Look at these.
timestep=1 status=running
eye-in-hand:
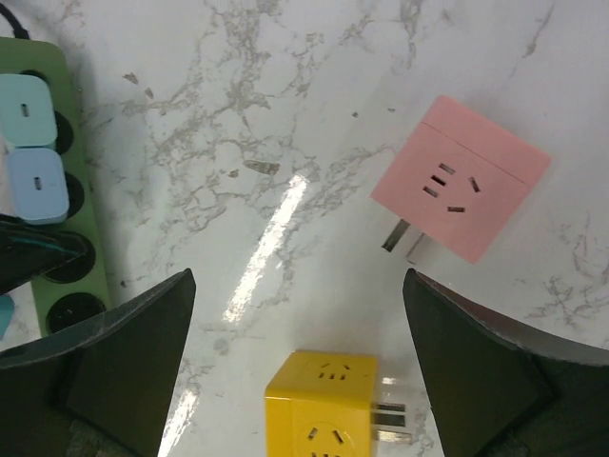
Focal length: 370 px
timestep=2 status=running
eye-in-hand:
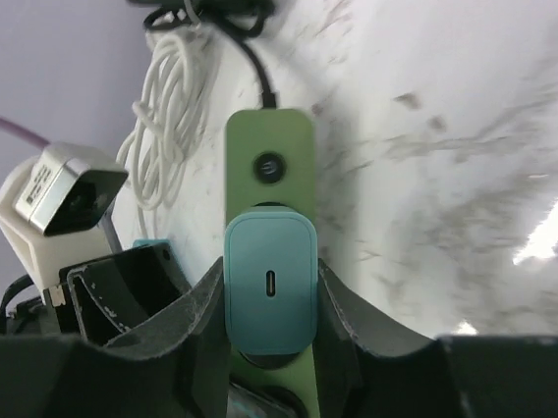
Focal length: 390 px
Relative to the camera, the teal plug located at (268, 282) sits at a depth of 11.5 centimetres.
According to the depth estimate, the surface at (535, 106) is 14.0 centimetres from the camera.
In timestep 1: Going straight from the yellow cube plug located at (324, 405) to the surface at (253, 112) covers 18.9 centimetres.
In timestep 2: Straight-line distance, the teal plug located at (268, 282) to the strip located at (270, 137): 9.2 centimetres.
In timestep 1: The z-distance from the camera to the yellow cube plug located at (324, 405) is 19.5 centimetres.
